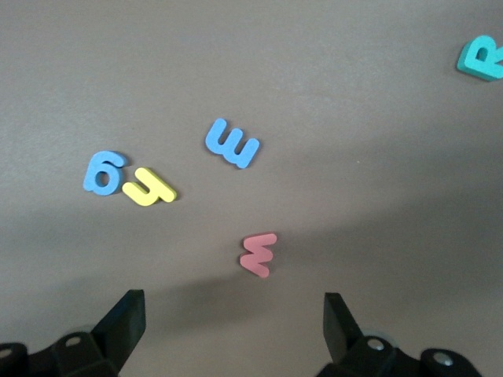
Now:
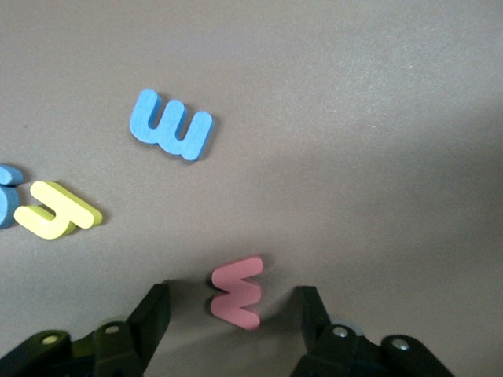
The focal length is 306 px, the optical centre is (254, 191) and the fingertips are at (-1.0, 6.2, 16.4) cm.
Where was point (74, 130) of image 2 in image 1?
[166, 136]
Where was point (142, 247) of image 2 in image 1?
[201, 216]
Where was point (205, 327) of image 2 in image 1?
[234, 272]
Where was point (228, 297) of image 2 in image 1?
[252, 255]
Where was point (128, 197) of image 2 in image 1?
[196, 184]
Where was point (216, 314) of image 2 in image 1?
[243, 265]
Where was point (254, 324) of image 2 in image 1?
[265, 274]
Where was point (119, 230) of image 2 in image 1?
[187, 205]
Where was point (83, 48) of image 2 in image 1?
[179, 81]
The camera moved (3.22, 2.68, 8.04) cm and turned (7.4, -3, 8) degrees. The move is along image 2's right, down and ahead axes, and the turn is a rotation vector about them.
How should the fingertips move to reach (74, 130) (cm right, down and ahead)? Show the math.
Same point in image 1: (166, 136)
Lens distortion: small
Corrected for the turn = (166, 136) rotated by (-7.4, 3, -8) degrees = (180, 188)
Disparity in x = 180 − 74 = 106 px
Pixels from centre = 180 − 254 = -74 px
Depth = (focal length × move right − pixels from centre × move ahead) / disparity = (306 × 3.22 − (-74) × 8.04) / 106 = (985.32 − (-594.96)) / 106 = 1580.28 / 106 = 14.9 cm
Right of the camera = (x − centre x) × depth / focal length = (74 − 254) × 14.9 / 306 = -8.8 cm
Down from the camera = (y − centre y) × depth / focal length = (130 − 191) × 14.9 / 306 = -3.0 cm
Offset = (right, down, depth) − fingertips = (-8.8, -3.0, 14.9) − (-1.0, 6.2, 16.4) = (-7.8, -9.2, -1.5) cm
Between the fingers? no
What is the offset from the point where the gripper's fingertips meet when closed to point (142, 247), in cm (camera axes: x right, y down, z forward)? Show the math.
Same point in image 1: (201, 216)
Lens distortion: small
Corrected for the turn = (201, 216) rotated by (-7.4, 3, -8) degrees = (223, 262)
Disparity in x = 223 − 142 = 81 px
Pixels from centre = 223 − 254 = -31 px
Depth = (focal length × move right − pixels from centre × move ahead) / disparity = (306 × 3.22 − (-31) × 8.04) / 81 = (985.32 − (-249.24)) / 81 = 1234.56 / 81 = 15.2 cm
Right of the camera = (x − centre x) × depth / focal length = (142 − 254) × 15.2 / 306 = -5.6 cm
Down from the camera = (y − centre y) × depth / focal length = (247 − 191) × 15.2 / 306 = 2.8 cm
Offset = (right, down, depth) − fingertips = (-5.6, 2.8, 15.2) − (-1.0, 6.2, 16.4) = (-4.6, -3.4, -1.2) cm
Between the fingers? no
